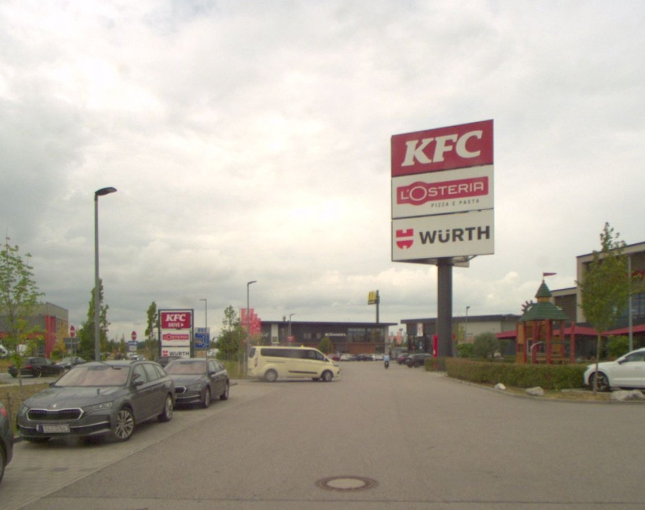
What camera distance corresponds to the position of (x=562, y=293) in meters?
45.0

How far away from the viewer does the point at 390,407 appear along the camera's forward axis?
14.4m

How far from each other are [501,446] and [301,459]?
360 centimetres

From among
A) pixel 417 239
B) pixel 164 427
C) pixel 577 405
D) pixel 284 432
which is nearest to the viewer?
pixel 284 432

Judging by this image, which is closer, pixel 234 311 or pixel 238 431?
pixel 238 431

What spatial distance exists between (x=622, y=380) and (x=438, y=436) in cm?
1246

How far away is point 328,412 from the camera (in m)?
13.7

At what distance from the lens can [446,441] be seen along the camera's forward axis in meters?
8.98

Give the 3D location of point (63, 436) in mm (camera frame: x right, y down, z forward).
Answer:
(-4178, 2885, 7629)

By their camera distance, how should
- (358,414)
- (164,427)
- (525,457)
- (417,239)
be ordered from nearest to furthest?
(525,457), (164,427), (358,414), (417,239)

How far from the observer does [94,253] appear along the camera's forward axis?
13.4m

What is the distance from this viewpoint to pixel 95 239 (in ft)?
44.2

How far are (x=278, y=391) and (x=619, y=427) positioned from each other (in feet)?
45.0

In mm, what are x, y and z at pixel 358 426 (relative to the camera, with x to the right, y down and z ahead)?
(817, 3894, 10974)

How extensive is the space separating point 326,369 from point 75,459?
21254 mm

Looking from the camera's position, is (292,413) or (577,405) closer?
(292,413)

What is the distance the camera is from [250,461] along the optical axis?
24.5 ft

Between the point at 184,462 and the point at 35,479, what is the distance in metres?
2.05

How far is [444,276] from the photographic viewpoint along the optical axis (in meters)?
42.2

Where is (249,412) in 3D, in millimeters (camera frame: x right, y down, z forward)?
(-2103, 4464, 13739)

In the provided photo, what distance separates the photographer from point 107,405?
839cm

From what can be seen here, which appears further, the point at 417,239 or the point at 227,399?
the point at 417,239

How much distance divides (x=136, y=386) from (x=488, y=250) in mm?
34812
